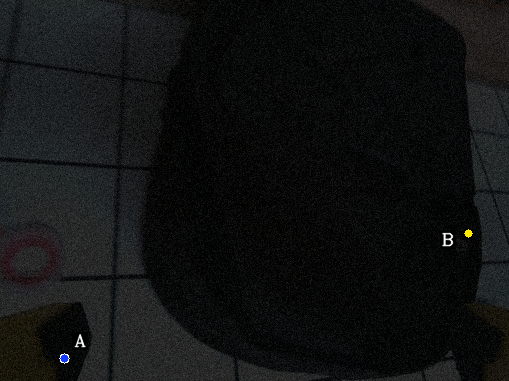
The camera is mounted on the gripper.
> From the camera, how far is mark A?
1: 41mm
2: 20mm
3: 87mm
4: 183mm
3
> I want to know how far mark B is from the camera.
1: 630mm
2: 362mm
2
